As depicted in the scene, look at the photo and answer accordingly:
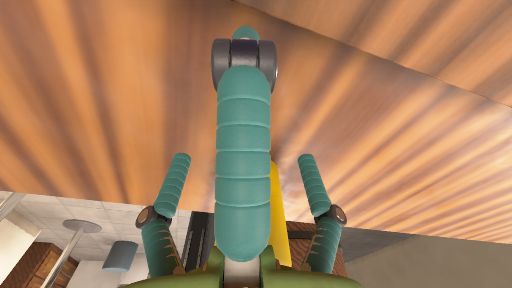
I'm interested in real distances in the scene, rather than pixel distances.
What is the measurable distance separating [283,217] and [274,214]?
15 millimetres

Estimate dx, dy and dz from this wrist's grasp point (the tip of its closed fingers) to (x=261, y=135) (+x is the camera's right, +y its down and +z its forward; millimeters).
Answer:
(9, 8, -90)

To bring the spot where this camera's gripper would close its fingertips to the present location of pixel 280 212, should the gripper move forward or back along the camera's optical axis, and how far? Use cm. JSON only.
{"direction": "forward", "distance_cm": 3.5}

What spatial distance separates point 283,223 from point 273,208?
1.6cm

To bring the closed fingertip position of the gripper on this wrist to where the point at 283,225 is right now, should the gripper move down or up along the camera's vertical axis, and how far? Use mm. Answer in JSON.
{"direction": "down", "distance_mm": 81}

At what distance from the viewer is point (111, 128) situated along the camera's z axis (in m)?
0.166

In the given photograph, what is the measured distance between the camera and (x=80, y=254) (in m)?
2.949

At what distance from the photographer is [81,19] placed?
0.355 ft

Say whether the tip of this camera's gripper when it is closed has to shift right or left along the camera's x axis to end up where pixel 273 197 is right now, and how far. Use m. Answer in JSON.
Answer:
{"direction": "right", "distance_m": 0.024}

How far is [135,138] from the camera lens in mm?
176

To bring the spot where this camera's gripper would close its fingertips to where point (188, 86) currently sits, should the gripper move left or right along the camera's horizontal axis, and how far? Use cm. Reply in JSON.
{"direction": "left", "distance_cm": 4.4}

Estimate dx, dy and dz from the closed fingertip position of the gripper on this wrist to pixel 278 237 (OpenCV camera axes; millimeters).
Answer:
(25, 84, 14)

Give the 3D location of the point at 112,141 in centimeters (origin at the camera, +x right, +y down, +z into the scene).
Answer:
(-13.8, -0.2, 17.7)

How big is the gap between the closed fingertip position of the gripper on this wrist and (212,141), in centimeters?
6.1

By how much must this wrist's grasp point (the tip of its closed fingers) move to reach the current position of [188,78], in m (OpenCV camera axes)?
(-0.042, -0.038, 0.003)

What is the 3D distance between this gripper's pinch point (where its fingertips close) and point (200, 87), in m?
0.049

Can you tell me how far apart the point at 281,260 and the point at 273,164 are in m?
0.093

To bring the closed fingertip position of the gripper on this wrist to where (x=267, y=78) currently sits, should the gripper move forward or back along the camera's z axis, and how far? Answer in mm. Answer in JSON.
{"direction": "back", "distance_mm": 87}

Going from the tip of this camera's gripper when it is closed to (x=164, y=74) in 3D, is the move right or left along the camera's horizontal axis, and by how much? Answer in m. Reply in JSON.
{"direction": "left", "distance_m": 0.058}

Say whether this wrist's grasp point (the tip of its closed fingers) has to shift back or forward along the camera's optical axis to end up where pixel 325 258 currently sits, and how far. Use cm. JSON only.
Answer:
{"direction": "back", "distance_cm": 4.2}
